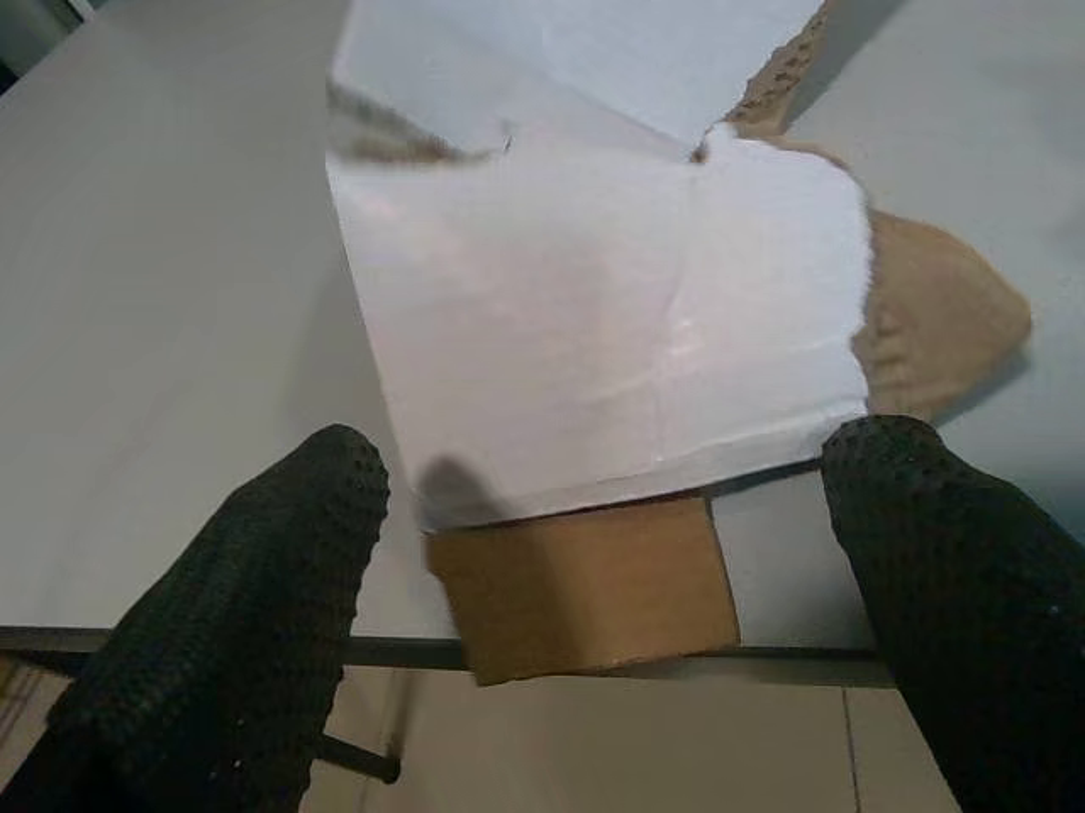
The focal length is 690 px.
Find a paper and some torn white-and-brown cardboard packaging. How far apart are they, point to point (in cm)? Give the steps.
Paper: at (604, 326), depth ≈ 11.4 cm
Torn white-and-brown cardboard packaging: at (631, 300), depth ≈ 11.5 cm
Difference in the image plane ≈ 0.6 cm
Depth difference = 11.5 - 11.4 = 0.1 cm
Distance = √(difference in the image plane² + depth difference²) = √(0.6² + 0.1²) = 0.6 cm
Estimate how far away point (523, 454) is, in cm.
11.0
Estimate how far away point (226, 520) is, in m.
0.07
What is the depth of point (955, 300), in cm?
10.2
